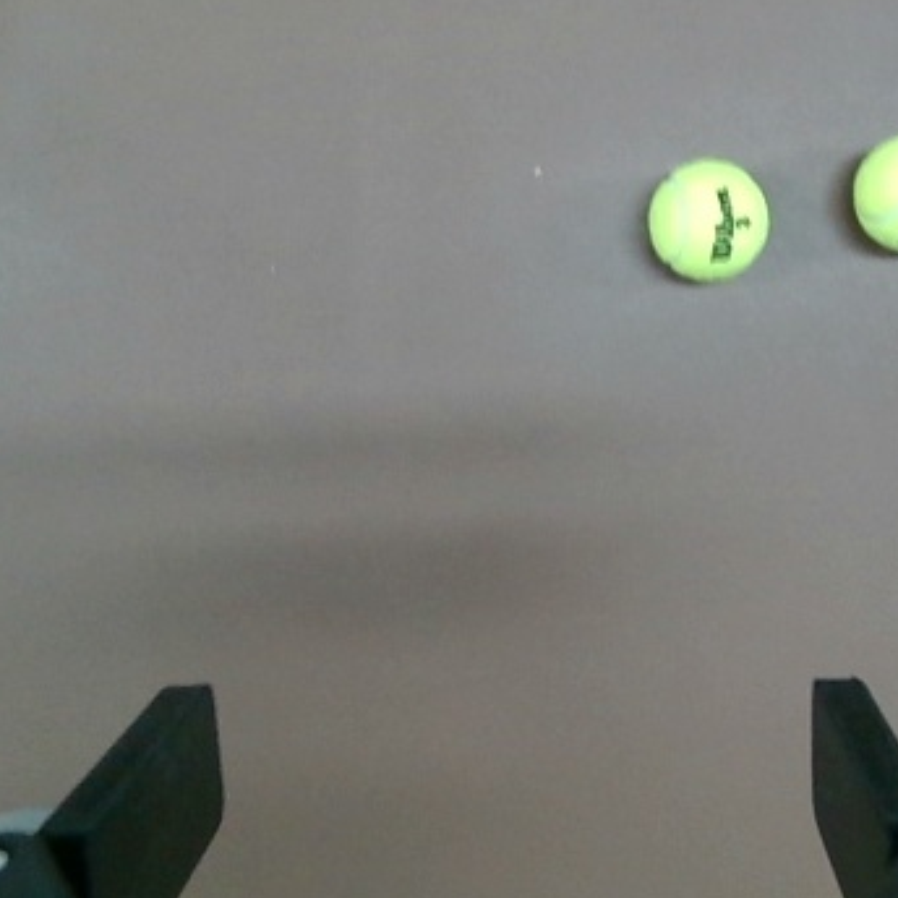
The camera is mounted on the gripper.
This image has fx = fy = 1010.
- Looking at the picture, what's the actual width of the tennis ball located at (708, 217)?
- roughly 7cm
